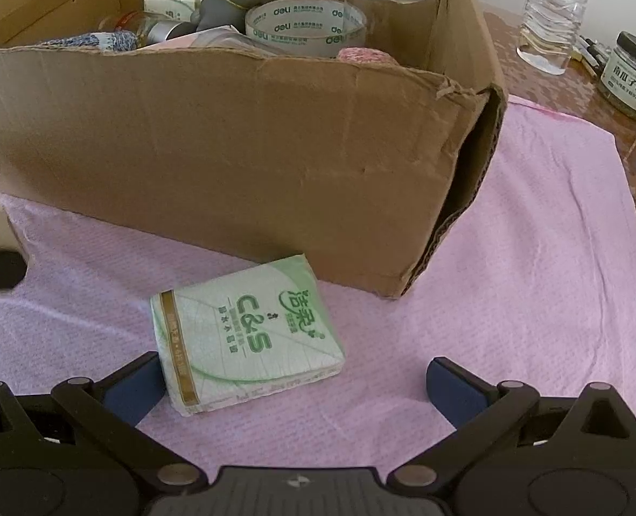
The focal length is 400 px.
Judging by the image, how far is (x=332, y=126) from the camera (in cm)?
10.1

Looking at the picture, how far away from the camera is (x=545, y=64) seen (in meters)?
0.330

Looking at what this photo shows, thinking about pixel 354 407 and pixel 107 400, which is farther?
pixel 354 407

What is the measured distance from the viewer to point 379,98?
0.091 metres

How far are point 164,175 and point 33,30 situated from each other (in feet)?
0.707

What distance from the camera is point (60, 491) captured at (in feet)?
0.141

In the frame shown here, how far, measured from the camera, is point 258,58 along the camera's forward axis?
89 millimetres

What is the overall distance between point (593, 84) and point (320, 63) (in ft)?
1.421

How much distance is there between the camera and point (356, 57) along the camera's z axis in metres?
0.172

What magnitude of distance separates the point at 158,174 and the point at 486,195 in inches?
6.70

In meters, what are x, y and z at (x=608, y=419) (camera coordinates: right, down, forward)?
(0.066, 0.036, 0.067)

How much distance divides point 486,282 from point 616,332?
0.274ft

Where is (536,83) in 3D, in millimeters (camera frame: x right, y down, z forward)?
(209, -166, 315)

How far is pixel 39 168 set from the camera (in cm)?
15.5

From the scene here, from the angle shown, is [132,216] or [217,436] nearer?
[217,436]

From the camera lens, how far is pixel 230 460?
128 millimetres

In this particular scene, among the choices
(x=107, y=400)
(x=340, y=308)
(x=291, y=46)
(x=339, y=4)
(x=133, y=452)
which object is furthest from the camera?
(x=339, y=4)

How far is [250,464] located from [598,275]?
0.200m

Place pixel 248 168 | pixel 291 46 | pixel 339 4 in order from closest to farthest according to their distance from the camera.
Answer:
1. pixel 248 168
2. pixel 291 46
3. pixel 339 4

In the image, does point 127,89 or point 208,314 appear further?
point 208,314

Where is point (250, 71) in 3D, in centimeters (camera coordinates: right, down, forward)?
(-1.7, -4.7, 9.2)

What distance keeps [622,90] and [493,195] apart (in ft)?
0.905

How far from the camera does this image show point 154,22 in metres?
0.243
